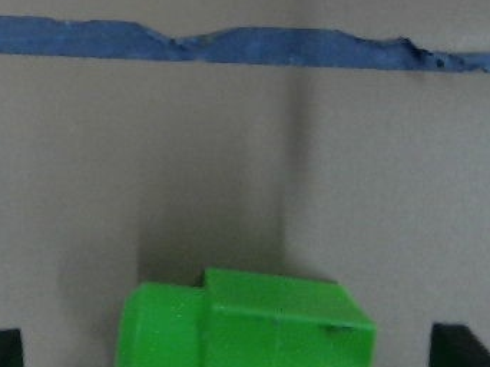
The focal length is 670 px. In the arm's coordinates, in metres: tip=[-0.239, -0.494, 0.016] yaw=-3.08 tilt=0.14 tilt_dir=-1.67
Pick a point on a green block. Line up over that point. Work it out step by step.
Green block: at (272, 346)
Spot straight below the gripper: (222, 341)
Error right in the image ≈ 0.010 m
Error up in the image ≈ 0.002 m
Image right, in the arm's axes = (cos(yaw), sin(yaw)) = (cos(-3.08), sin(-3.08)) = (-0.998, -0.062)
Image up, in the arm's axes = (-sin(yaw), cos(yaw)) = (0.062, -0.998)
Move = error right × image right + error up × image up = 0.010 × (-0.998, -0.062) + 0.002 × (0.062, -0.998) = (-0.010, -0.003) m
Goal = tip + move = (-0.239, -0.494) + (-0.010, -0.003) = (-0.249, -0.497) m
Length of the move = √((-0.010)² + (-0.003)²) = 0.010 m
Already lined up (within 0.02 m)? 0.010 < 0.02, so yes
